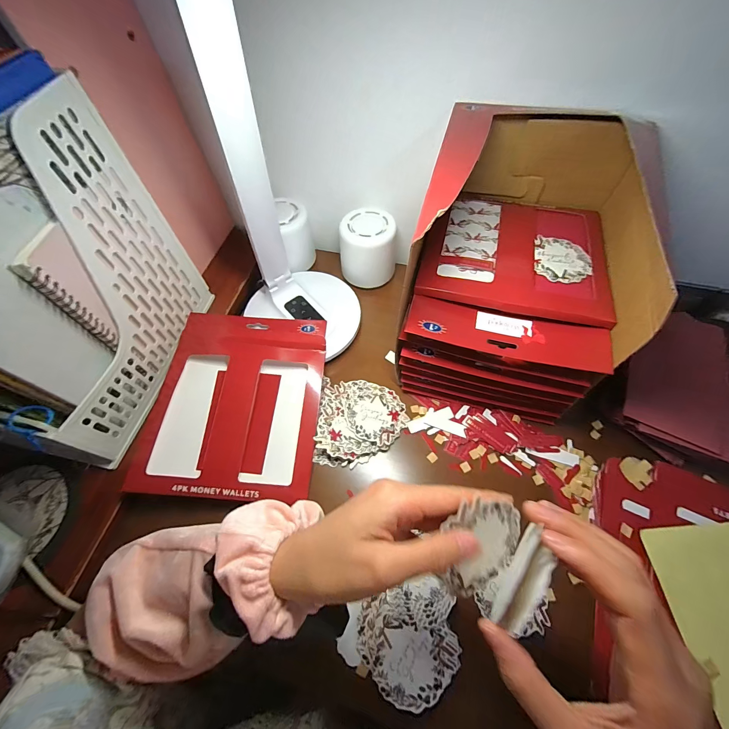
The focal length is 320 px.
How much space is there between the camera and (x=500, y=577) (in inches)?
12.71

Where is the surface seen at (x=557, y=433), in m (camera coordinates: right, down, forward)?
(0.241, 0.085, 0.399)

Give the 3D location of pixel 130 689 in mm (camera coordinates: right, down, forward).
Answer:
(-172, 239, 235)

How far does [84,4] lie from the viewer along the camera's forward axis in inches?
12.27

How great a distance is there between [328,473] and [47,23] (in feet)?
1.660

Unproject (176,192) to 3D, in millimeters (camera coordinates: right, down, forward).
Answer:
(-268, -245, 457)

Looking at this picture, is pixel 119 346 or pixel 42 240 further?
pixel 119 346

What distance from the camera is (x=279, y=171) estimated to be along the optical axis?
0.457 metres

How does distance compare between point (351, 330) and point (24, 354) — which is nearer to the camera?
point (24, 354)

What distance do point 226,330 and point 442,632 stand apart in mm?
418

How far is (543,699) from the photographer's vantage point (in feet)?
0.514

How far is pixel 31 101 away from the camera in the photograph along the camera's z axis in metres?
0.237

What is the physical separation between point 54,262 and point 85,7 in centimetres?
27.0

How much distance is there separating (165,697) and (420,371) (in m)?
0.387

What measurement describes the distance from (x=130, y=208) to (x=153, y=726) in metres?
0.464

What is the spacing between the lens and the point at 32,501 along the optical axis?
346mm

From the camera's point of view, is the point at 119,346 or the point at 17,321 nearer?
the point at 17,321

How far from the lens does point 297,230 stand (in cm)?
48.1

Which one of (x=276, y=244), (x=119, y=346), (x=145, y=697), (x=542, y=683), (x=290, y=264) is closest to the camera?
(x=542, y=683)

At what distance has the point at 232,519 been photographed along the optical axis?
0.207 m

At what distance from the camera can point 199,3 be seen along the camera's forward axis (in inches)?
8.02

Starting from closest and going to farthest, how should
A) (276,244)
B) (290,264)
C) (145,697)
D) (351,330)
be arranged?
(145,697), (276,244), (351,330), (290,264)

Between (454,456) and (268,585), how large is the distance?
26.0 centimetres
